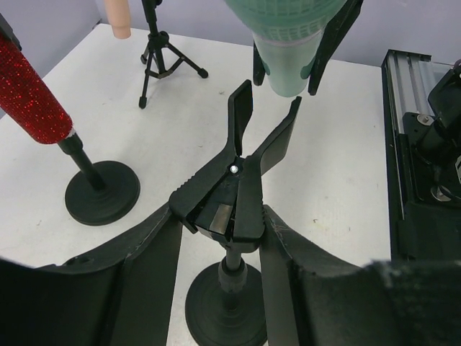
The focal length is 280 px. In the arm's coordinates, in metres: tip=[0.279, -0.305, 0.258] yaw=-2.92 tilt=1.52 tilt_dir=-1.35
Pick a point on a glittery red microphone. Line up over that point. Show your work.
Glittery red microphone: at (32, 90)
Going straight down, the gripper lands at: (219, 208)
Error right in the picture ≈ -0.155 m
Error up in the picture ≈ 0.114 m
Picture right, in the arm's axes = (cos(yaw), sin(yaw)) = (cos(-2.92), sin(-2.92)) = (-0.976, -0.220)
Picture up, in the arm's axes = (-sin(yaw), cos(yaw)) = (0.220, -0.976)
Move = error right × picture right + error up × picture up = -0.155 × (-0.976, -0.220) + 0.114 × (0.220, -0.976) = (0.176, -0.077) m
New position = tip + move = (0.279, -0.305) + (0.176, -0.077) = (0.455, -0.382) m
Distance to move = √(0.176² + (-0.077)²) = 0.192 m
Lined up already (within 0.02 m)? 0.192 ≥ 0.02, so no
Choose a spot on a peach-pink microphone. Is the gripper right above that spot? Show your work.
Peach-pink microphone: at (117, 18)
Going straight down, the gripper lands at: (219, 208)
Error right in the picture ≈ -0.153 m
Error up in the picture ≈ 0.329 m
Picture right, in the arm's axes = (cos(yaw), sin(yaw)) = (cos(-2.92), sin(-2.92)) = (-0.976, -0.220)
Picture up, in the arm's axes = (-sin(yaw), cos(yaw)) = (0.220, -0.976)
Move = error right × picture right + error up × picture up = -0.153 × (-0.976, -0.220) + 0.329 × (0.220, -0.976) = (0.222, -0.287) m
New position = tip + move = (0.279, -0.305) + (0.222, -0.287) = (0.501, -0.592) m
Distance to move = √(0.222² + (-0.287)²) = 0.363 m
Lined up (within 0.02 m)? 0.363 ≥ 0.02, so no
